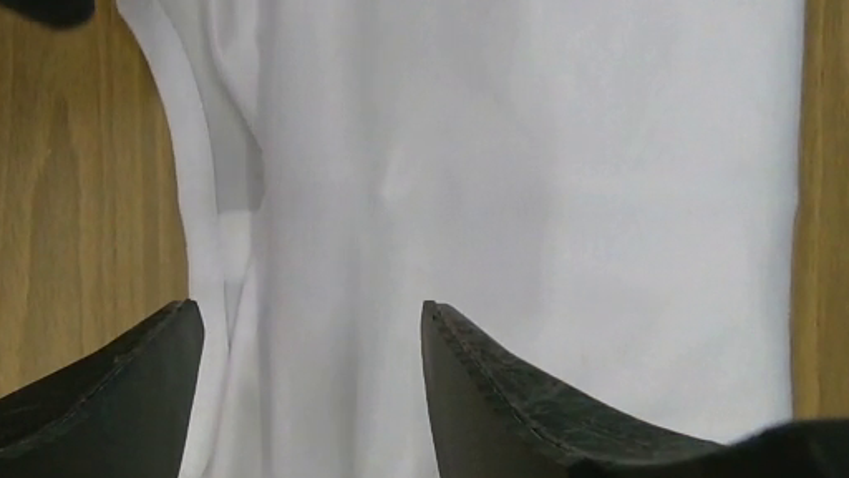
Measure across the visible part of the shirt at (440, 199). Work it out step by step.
Real size ~ 20.1 cm
Edges: (178, 189), (795, 214)
Apparent size = sqrt((795 - 178)**2 + (214 - 189)**2) = 618 px
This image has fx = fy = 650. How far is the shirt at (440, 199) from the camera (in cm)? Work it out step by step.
Distance = focal length * real size / apparent size = 650 * 20.1 / 618 = 21.1 cm
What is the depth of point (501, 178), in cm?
20.7
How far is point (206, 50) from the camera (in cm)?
22.5
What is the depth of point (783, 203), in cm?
19.8
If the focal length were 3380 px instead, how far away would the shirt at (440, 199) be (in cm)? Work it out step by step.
Distance = focal length * real size / apparent size = 3380 * 20.1 / 618 = 109.9 cm
